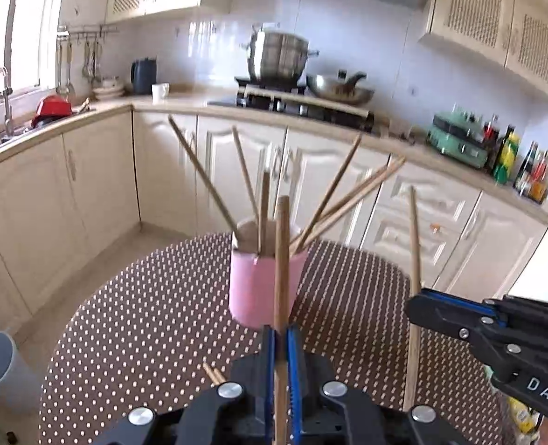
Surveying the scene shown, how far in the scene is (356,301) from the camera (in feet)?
1.259

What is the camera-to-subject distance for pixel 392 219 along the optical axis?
42.86 inches

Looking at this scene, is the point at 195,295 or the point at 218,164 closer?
the point at 195,295

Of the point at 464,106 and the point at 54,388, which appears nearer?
the point at 54,388

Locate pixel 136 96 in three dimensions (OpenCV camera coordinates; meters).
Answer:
(-0.807, -0.775, 1.450)

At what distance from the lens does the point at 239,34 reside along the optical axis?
1.442 meters

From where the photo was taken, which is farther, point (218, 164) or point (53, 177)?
point (218, 164)

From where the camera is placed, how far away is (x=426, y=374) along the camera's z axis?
0.934 ft

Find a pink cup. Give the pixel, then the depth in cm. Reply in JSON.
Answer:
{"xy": [264, 287], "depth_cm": 29.0}

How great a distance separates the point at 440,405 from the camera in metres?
0.247

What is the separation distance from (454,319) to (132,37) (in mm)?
2276

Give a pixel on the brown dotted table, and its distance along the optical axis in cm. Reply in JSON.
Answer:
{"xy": [145, 345], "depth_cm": 28.0}

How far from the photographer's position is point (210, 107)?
3.723 ft

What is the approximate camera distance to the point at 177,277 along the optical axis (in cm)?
38.5

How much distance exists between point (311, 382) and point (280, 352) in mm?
36

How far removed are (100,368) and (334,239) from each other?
1.088m

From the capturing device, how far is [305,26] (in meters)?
1.304

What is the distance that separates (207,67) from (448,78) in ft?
4.609

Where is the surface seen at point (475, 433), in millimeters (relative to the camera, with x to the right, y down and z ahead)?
(246, 242, 207)
